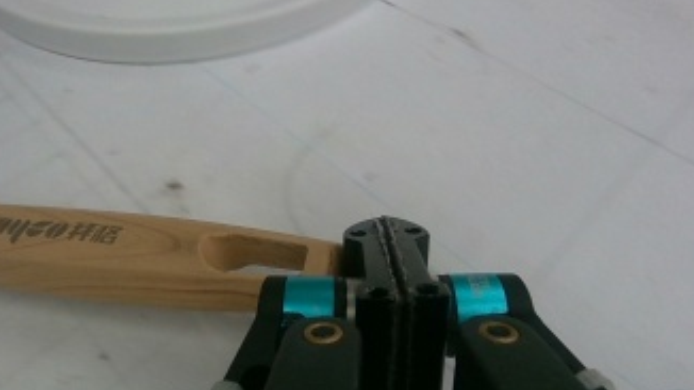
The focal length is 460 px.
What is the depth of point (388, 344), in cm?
7.3
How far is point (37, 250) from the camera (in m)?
0.105
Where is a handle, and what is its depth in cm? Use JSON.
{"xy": [75, 252], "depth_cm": 10.4}
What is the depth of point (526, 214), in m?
0.130
